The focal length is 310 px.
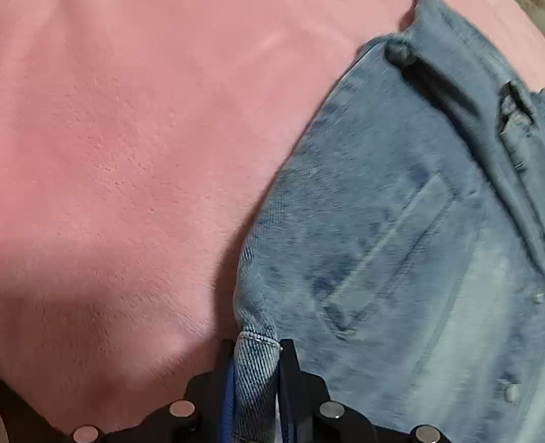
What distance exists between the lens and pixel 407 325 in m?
0.15

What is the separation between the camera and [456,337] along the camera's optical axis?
0.542 feet

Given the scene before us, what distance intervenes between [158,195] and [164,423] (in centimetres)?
8.7

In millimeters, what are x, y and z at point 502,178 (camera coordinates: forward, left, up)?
(209, -191, 44)

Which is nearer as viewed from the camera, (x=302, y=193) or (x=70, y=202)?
(x=70, y=202)

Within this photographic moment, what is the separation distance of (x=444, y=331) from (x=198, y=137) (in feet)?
0.56

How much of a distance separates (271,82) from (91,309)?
0.14 m

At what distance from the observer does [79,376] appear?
0.09 m

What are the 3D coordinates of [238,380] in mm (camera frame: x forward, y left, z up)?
(95, 11, -52)

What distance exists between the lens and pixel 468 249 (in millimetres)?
182

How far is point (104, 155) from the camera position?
117 millimetres

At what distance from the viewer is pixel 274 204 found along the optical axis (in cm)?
13.5

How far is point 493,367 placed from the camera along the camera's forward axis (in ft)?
0.58

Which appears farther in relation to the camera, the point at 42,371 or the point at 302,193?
the point at 302,193

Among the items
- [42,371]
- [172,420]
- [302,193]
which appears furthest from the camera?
[302,193]

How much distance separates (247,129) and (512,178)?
0.774 feet

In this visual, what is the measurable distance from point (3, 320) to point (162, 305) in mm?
71

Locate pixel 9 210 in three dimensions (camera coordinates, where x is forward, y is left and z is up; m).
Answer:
(0.098, 0.109, 0.010)

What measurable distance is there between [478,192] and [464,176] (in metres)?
0.02

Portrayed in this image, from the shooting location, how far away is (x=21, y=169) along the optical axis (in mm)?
103

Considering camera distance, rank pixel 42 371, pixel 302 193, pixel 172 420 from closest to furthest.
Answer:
1. pixel 172 420
2. pixel 42 371
3. pixel 302 193

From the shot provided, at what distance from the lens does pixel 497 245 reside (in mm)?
198

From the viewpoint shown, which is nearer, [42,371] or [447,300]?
[42,371]
